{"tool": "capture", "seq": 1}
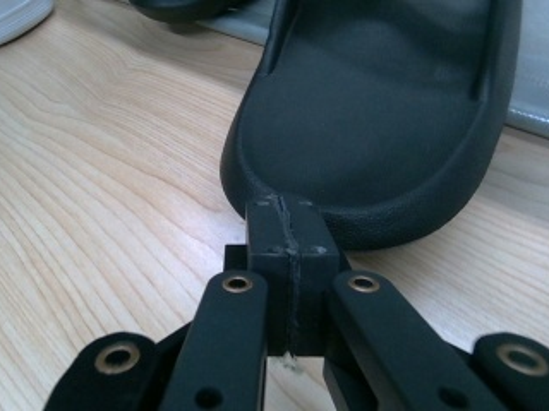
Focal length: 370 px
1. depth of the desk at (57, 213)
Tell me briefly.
Depth: 18.8 cm.
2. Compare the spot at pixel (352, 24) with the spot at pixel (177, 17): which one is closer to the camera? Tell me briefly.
The spot at pixel (352, 24), it seems.
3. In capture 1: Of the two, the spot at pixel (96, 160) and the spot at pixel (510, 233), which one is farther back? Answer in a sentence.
The spot at pixel (96, 160) is more distant.
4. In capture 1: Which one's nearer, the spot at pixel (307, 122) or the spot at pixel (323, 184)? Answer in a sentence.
The spot at pixel (323, 184) is in front.
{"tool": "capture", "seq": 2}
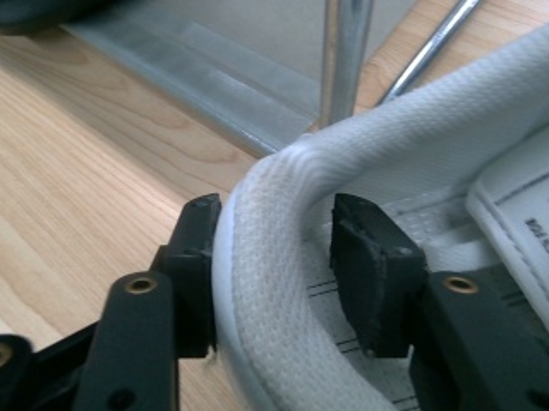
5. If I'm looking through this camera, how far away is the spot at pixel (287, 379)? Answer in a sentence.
The spot at pixel (287, 379) sits about 6.5 cm away.
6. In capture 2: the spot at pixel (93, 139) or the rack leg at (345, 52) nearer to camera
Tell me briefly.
Going with the rack leg at (345, 52).
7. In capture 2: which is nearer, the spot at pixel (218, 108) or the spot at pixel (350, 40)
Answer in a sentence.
I'd say the spot at pixel (350, 40).
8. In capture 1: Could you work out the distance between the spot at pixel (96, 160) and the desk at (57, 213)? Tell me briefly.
Somewhere around 3.7 cm.
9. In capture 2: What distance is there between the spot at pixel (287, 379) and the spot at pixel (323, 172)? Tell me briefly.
4.7 cm or so.
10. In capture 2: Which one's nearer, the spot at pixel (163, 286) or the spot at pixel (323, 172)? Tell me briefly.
Looks like the spot at pixel (163, 286).
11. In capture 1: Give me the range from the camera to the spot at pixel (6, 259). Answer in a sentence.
It's roughly 17.6 cm from the lens.
